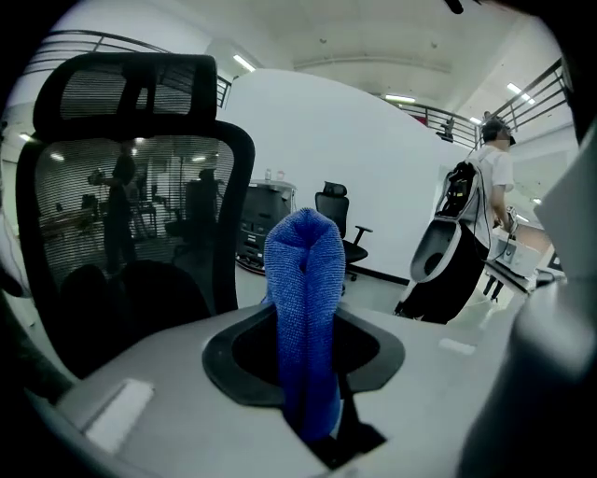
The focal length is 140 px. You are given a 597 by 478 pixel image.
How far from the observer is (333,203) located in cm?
171.5

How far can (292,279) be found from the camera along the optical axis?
3.66 inches

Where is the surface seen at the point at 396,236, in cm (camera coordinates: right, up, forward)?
(126.5, -4.0, 162.3)

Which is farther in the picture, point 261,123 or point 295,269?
point 261,123

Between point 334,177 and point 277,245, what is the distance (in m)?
1.902

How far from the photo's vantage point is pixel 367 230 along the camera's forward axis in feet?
5.094

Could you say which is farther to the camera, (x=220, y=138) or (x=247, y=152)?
(x=247, y=152)

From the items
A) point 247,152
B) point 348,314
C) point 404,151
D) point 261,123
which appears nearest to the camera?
point 348,314

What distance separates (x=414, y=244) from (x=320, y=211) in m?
1.333

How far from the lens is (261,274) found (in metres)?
1.566

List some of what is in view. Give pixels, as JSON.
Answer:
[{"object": "person", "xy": [494, 177]}]

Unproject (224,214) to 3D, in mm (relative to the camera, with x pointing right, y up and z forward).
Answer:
(-133, 34, 229)

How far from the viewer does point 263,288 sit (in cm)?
137.4

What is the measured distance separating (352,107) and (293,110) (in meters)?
0.890

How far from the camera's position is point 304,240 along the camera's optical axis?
10.3cm

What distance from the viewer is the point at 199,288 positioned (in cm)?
20.8

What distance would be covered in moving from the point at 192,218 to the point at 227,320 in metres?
0.198

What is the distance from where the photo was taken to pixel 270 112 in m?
1.917
